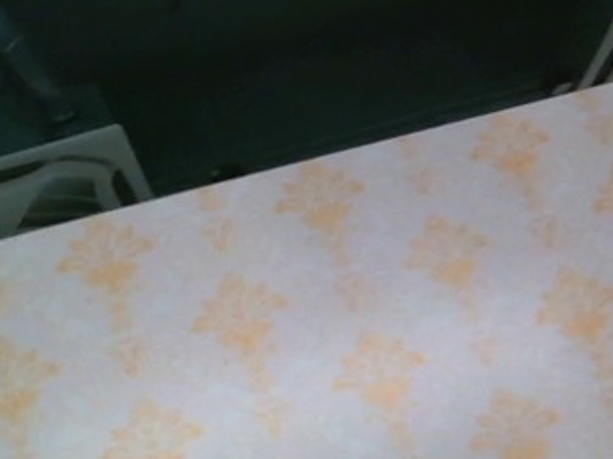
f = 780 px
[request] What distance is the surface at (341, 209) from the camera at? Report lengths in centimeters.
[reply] about 52.3 cm
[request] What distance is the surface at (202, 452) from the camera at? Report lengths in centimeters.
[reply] about 46.6 cm
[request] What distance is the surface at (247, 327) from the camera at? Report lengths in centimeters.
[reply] about 49.3 cm
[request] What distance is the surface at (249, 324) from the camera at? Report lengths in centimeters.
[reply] about 49.4 cm
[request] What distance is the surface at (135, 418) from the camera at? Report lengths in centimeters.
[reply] about 47.3 cm
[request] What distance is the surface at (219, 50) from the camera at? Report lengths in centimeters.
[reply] about 310.9 cm
